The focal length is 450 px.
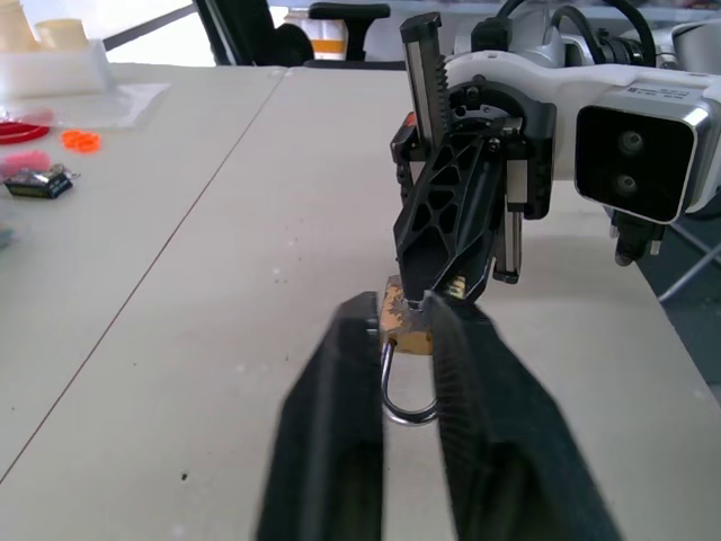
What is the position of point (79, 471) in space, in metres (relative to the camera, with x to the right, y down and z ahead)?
(-0.143, 0.102, 0.223)

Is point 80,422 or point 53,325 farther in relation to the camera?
point 53,325

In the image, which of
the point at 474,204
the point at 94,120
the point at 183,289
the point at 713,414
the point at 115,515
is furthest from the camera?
the point at 94,120

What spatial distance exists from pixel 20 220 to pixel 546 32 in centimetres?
43.5

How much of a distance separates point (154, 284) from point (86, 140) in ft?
0.953

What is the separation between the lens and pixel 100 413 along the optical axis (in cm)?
24.8

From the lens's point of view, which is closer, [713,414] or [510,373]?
[510,373]

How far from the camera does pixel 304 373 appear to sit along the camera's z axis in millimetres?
72

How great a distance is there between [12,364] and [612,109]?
1.130 feet

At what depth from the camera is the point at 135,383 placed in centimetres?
26.3

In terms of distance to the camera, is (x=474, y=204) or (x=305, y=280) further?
(x=305, y=280)

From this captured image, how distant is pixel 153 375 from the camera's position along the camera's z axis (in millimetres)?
268

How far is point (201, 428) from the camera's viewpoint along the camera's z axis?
24.1cm

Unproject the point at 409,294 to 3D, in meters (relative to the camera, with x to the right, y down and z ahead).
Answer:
(0.013, 0.006, 0.118)

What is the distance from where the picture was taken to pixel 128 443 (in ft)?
0.769

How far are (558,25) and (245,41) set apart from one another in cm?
98.3

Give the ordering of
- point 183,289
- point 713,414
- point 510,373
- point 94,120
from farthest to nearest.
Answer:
point 94,120 > point 183,289 > point 713,414 > point 510,373

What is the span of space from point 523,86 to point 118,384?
0.266 m

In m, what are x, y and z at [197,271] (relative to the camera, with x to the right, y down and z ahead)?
(-0.125, -0.001, 0.341)

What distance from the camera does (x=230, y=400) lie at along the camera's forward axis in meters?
0.255

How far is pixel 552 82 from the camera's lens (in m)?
0.169

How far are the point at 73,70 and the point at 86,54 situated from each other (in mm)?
29

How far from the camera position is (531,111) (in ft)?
0.537
